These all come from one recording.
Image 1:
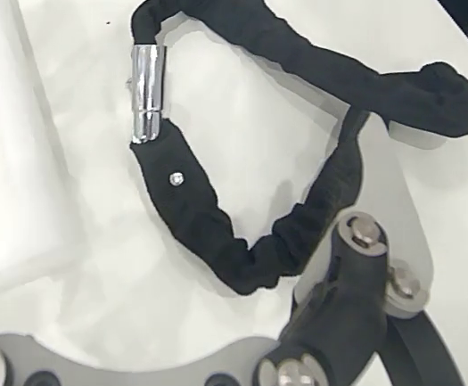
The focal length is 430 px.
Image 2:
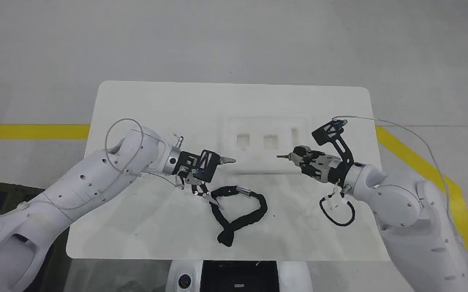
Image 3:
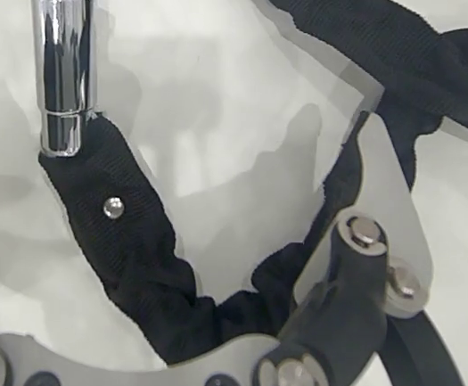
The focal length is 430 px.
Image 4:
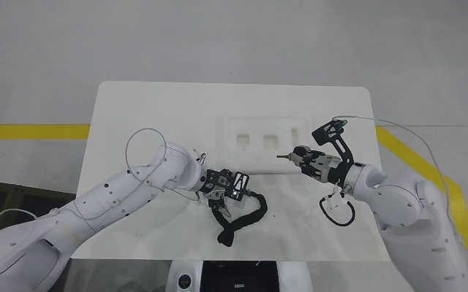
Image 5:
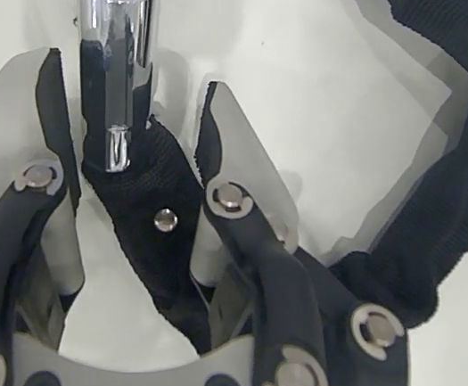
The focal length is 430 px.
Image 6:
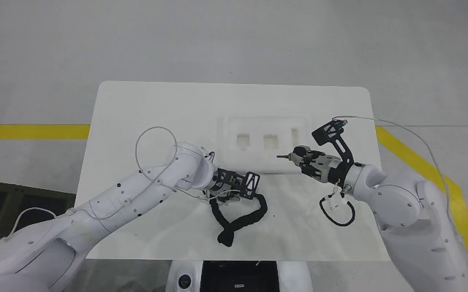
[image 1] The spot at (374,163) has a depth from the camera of 4.3 inches.
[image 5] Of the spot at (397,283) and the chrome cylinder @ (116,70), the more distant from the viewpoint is the spot at (397,283).
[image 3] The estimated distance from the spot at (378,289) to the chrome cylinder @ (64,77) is 3.5 inches.
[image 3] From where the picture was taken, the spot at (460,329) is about 7.4 inches away.
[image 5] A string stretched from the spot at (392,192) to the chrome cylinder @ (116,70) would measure 4.1 inches.
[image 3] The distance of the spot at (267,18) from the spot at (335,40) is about 1.3 inches.
